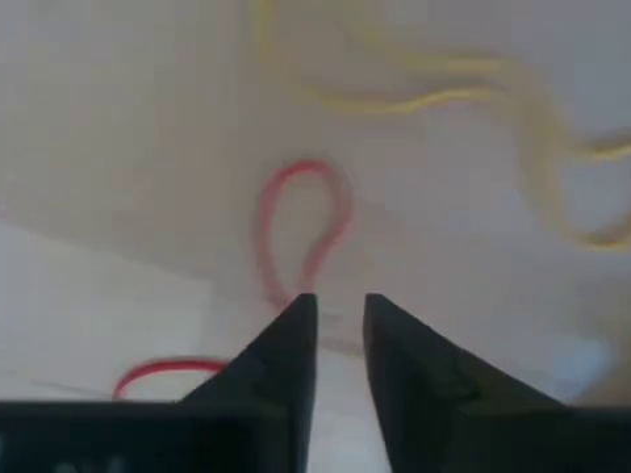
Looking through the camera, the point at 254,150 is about 13.2 cm away.
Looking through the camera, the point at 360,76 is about 12.5 cm away.
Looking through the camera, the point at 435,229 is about 15.2 cm away.
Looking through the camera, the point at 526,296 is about 17.0 cm away.
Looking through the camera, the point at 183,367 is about 17.0 cm away.
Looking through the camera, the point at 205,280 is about 15.2 cm away.
